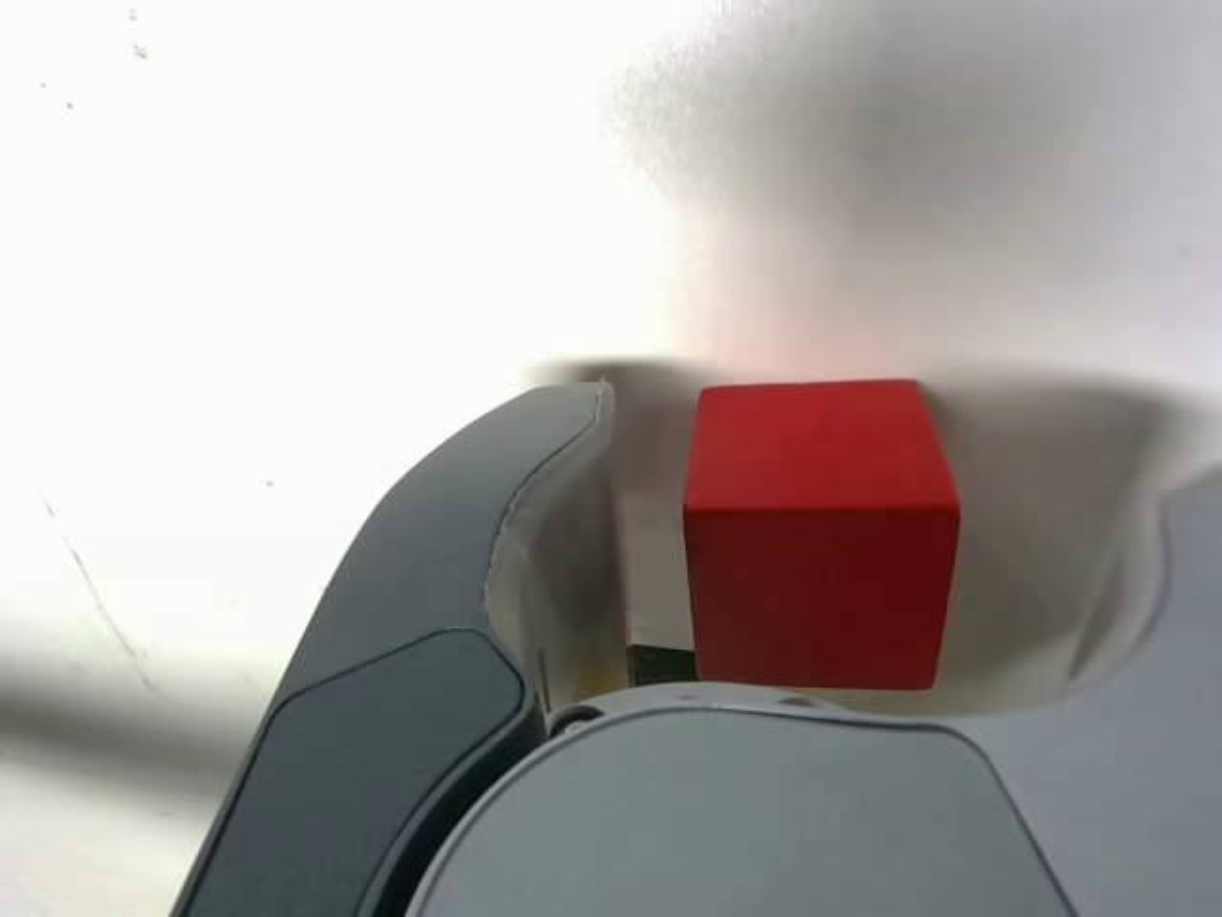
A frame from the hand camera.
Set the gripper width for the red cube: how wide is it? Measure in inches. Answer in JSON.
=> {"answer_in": 1.5}
